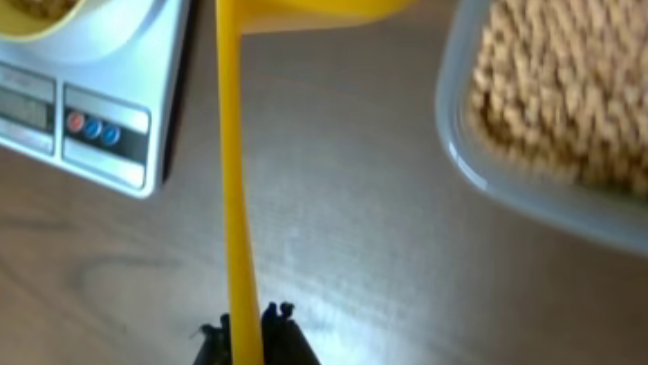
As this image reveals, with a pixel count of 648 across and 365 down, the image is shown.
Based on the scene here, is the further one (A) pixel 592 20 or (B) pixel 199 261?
(B) pixel 199 261

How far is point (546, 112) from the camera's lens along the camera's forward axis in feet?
0.866

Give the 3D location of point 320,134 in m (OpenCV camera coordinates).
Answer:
(-0.003, -0.028, 0.341)

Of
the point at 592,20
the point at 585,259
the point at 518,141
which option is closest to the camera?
the point at 592,20

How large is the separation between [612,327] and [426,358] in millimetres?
97

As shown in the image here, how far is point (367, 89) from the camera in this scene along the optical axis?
32.8 cm

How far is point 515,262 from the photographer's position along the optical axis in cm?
33.0

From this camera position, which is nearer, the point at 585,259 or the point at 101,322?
the point at 585,259

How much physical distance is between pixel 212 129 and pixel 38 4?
0.407 feet

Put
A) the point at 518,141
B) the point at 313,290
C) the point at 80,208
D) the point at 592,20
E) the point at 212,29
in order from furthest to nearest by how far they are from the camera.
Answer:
the point at 80,208 → the point at 313,290 → the point at 212,29 → the point at 518,141 → the point at 592,20

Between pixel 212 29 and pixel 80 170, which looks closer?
pixel 212 29

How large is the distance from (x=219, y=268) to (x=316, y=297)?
0.067 meters

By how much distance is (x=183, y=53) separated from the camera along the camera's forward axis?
0.350 m

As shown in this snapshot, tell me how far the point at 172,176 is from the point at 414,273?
6.35 inches

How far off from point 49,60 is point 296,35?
0.529 ft

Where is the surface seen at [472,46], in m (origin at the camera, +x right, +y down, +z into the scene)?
(0.058, -0.055, 0.245)

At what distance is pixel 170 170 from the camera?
373mm

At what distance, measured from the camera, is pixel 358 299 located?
1.179ft

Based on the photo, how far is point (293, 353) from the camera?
0.080 metres

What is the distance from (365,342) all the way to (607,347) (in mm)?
126

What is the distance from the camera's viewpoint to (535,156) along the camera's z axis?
0.871ft

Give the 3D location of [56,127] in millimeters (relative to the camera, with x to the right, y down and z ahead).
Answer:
(-178, -37, 369)

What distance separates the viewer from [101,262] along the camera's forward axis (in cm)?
40.7
